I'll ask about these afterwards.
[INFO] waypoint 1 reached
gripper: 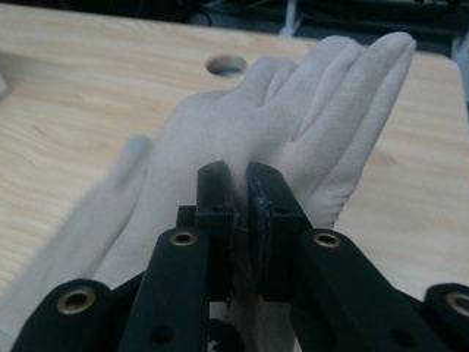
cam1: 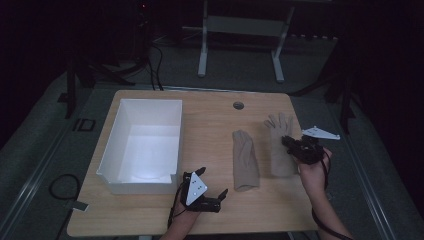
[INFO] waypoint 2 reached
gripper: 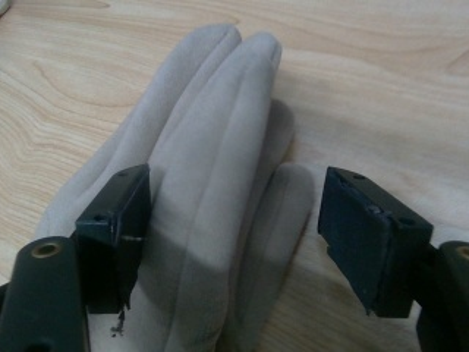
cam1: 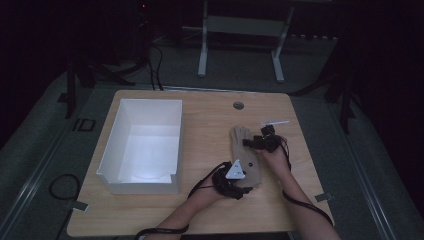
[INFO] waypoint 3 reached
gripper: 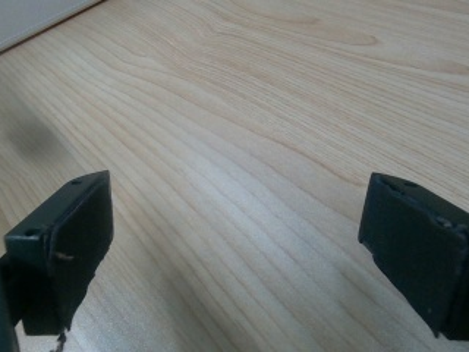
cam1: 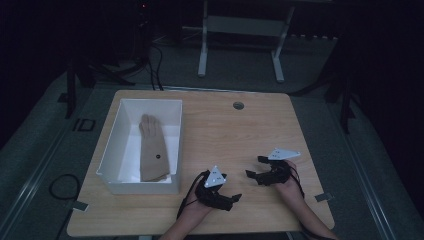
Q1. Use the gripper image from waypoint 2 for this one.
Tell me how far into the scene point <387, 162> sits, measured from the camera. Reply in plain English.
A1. Relative to the camera, point <387, 162> sits at a depth of 12.4 centimetres.

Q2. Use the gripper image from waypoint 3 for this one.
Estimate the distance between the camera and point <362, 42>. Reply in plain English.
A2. The camera sees point <362, 42> at a depth of 19.6 centimetres.

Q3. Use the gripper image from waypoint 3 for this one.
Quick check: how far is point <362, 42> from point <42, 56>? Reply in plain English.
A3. The segment joining point <362, 42> and point <42, 56> has a length of 22.0 centimetres.

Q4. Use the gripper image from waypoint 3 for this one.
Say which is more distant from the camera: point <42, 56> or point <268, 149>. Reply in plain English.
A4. Of the pair point <42, 56> and point <268, 149>, the one farther out is point <42, 56>.

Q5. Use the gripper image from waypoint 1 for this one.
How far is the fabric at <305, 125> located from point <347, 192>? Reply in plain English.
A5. Straight-line distance, the fabric at <305, 125> to point <347, 192>: 3.5 centimetres.

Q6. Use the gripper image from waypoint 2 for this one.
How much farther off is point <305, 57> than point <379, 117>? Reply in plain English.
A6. From the viewpoint, point <305, 57> is farther than point <379, 117> by approximately 2.1 centimetres.

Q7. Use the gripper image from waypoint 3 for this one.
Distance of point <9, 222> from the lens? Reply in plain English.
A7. The distance from the camera to point <9, 222> is 13.7 centimetres.

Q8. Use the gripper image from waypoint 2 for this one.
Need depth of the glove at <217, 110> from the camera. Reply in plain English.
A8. The distance between the lens and the glove at <217, 110> is 11.2 centimetres.

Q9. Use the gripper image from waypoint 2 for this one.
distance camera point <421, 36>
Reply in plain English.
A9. The image puts point <421, 36> at a depth of 14.6 centimetres.

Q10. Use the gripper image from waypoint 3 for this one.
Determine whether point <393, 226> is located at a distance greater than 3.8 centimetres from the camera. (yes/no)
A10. Yes.

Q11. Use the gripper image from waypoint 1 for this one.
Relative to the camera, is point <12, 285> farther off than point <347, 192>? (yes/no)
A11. Yes.

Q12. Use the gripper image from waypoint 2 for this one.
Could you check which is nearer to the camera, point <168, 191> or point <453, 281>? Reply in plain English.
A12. Between point <168, 191> and point <453, 281>, the one that comes first in depth is point <453, 281>.

